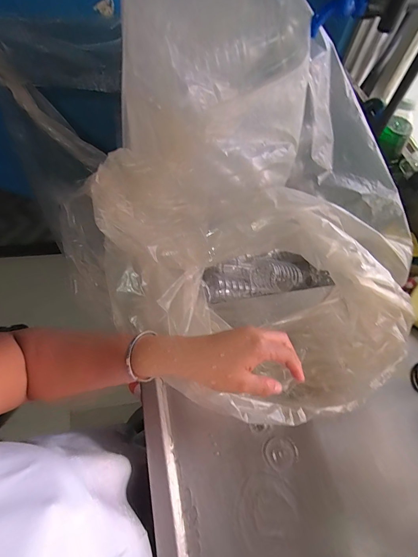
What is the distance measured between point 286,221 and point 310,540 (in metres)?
0.43

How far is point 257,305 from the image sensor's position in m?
0.59

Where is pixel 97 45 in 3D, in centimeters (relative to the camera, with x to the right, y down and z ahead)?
(-32.0, -67.1, 89.5)

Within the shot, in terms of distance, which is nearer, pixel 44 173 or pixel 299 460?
pixel 299 460

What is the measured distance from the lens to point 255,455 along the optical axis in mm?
473

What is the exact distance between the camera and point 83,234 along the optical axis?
1.915ft

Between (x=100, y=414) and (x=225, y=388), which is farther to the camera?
(x=100, y=414)

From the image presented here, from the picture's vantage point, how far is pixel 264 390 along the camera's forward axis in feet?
1.10

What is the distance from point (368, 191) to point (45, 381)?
1.846ft

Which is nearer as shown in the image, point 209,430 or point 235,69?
point 235,69

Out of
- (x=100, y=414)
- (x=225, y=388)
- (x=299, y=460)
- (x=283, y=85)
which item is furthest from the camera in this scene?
(x=100, y=414)

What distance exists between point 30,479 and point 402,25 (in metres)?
1.19

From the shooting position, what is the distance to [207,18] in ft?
1.53

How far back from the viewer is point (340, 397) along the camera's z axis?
19.19 inches

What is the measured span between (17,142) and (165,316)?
1022 millimetres

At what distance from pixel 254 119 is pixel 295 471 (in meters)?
0.51

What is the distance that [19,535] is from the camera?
0.19m

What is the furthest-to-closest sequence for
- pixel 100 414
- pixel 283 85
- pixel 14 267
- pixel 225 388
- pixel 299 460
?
pixel 14 267
pixel 100 414
pixel 299 460
pixel 283 85
pixel 225 388

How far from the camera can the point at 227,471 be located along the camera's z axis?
1.504ft

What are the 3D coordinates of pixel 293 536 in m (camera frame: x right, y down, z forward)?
(0.114, 0.348, 0.428)

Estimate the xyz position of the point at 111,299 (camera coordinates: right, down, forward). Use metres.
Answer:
(-0.156, 0.034, 0.504)

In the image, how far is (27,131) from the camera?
103.3 centimetres
